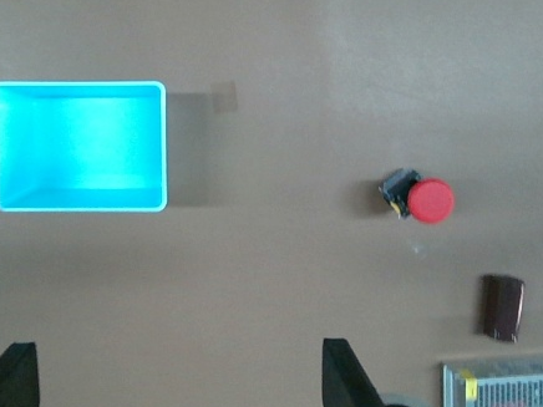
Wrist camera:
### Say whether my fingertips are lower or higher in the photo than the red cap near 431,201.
lower

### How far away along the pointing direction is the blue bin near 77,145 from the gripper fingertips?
31.4 cm

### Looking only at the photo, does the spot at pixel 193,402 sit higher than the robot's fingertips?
no

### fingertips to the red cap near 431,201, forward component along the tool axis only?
24.5 cm

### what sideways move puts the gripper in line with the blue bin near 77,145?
12.3 cm left

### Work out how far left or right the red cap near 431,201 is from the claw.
19.5 cm right

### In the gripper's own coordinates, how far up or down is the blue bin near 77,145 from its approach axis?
5.9 cm up

